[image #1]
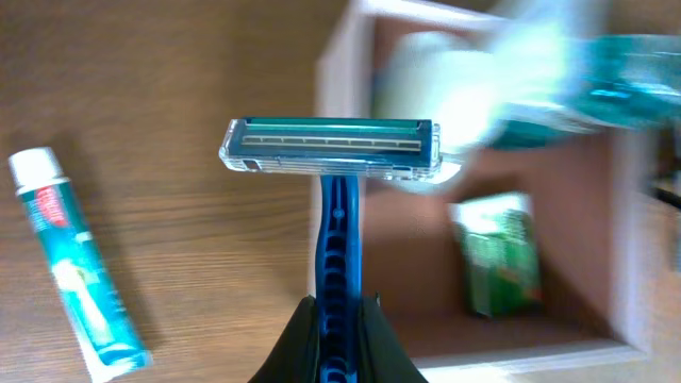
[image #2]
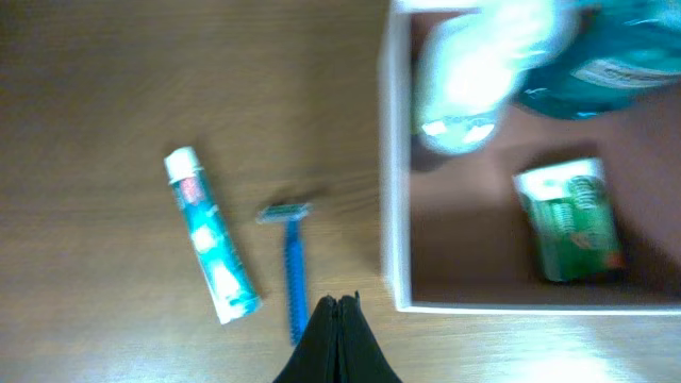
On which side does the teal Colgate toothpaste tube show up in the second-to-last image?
left

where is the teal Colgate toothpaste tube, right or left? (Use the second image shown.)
left

